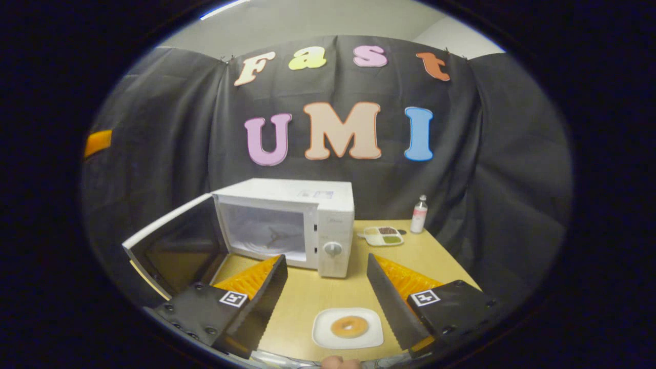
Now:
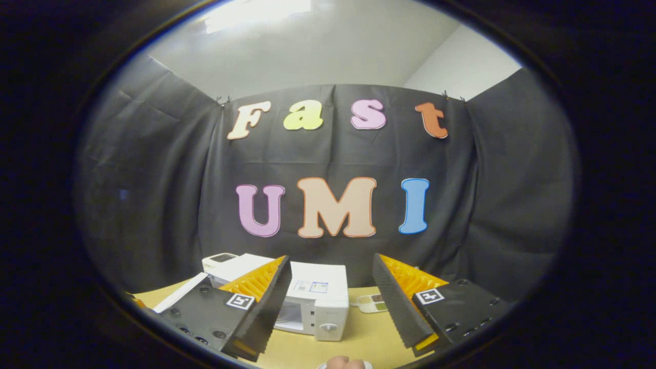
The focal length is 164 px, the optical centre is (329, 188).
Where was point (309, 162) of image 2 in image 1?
[314, 92]
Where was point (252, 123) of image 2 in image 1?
[258, 69]
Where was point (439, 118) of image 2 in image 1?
[441, 65]
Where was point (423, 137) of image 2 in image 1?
[425, 77]
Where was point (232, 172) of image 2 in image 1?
[240, 112]
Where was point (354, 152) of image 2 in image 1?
[358, 83]
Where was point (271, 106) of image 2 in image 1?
[276, 55]
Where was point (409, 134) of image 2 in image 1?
[410, 73]
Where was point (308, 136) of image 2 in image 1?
[312, 73]
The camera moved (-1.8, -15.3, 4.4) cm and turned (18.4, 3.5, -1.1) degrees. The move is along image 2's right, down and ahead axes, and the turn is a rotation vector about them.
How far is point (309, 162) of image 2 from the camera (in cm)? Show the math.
Same point in image 1: (314, 92)
Lens distortion: too large to triangulate
Depth ≈ 79.8 cm
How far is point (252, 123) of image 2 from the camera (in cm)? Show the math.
Same point in image 1: (258, 69)
Lens distortion: too large to triangulate
Depth ≈ 83.8 cm
